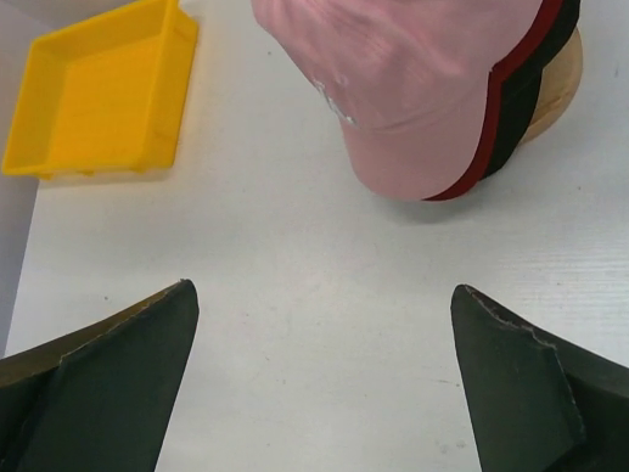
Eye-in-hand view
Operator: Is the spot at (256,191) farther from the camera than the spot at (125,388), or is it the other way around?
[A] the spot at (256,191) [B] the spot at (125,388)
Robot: A
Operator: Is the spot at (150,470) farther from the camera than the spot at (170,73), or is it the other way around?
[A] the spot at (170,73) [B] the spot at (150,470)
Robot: A
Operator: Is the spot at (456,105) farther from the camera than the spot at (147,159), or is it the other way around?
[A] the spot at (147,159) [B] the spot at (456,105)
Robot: A
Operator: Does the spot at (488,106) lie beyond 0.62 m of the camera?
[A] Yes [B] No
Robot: B
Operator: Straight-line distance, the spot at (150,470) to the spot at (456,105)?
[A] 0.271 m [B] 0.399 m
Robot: A
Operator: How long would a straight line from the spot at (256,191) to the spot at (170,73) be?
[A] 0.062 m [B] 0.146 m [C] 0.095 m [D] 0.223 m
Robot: D
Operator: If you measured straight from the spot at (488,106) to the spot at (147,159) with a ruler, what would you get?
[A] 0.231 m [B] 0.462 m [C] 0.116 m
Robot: B
